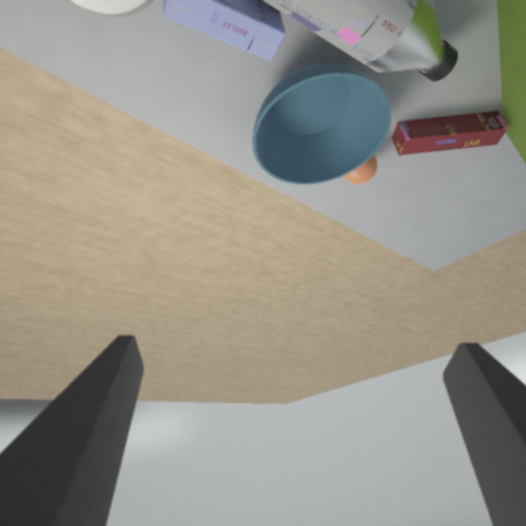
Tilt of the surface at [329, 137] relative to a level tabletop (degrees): 55
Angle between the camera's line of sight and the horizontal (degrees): 29
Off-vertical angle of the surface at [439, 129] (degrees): 2
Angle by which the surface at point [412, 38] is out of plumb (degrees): 74
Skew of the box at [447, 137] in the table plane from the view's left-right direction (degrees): 1
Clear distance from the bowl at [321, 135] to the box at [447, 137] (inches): 2
